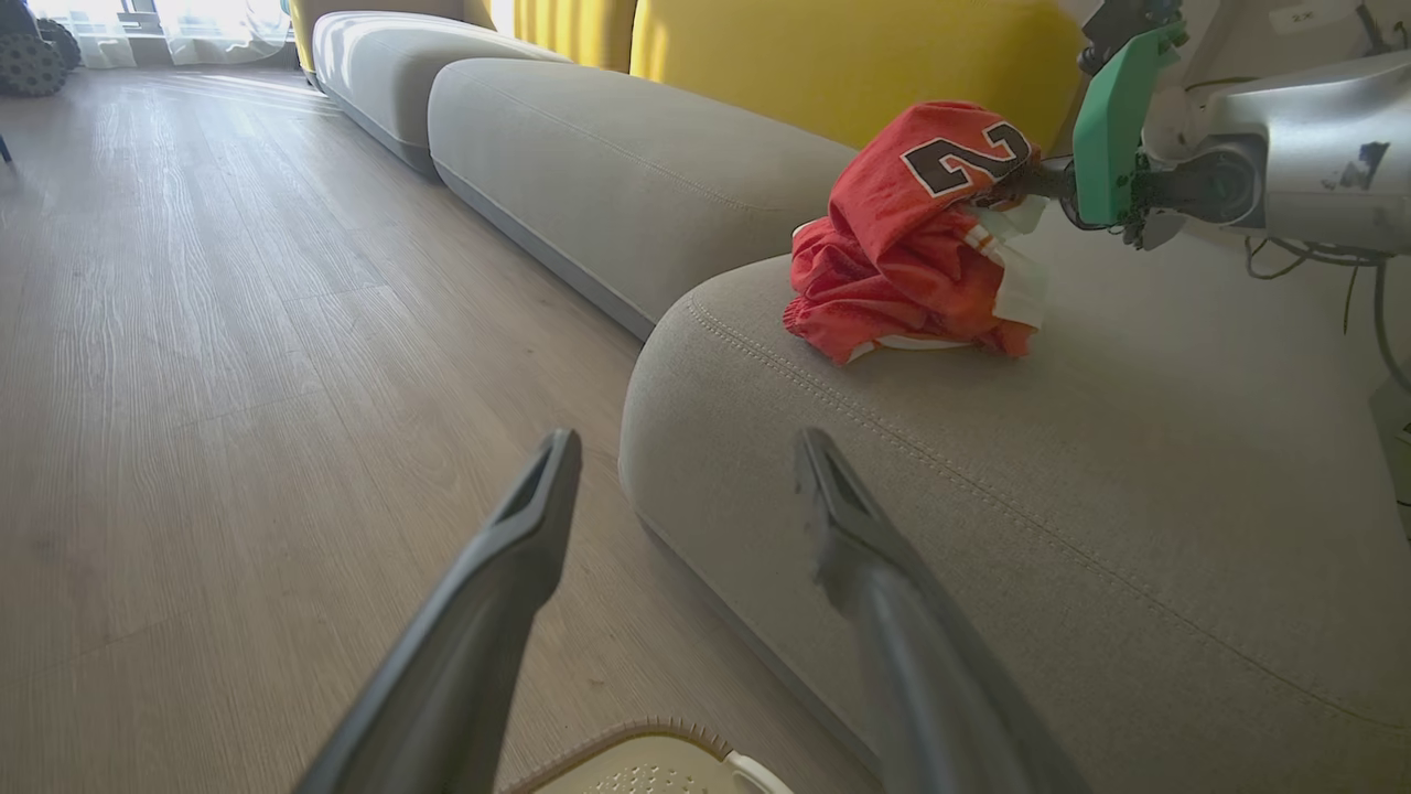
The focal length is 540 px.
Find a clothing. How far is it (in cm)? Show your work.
Pixel: (908, 266)
Endpoints: (907, 110), (916, 347)
Size in pixels = √((916 - 907)² + (347 - 110)²) = 237 px
Real size ≈ 16.6 cm
Depth = focal length × real size / size in pixels = 540 × 16.6 / 237 = 37.8 cm
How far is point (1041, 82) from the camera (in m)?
1.003
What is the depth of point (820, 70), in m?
1.199
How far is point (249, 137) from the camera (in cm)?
176.7
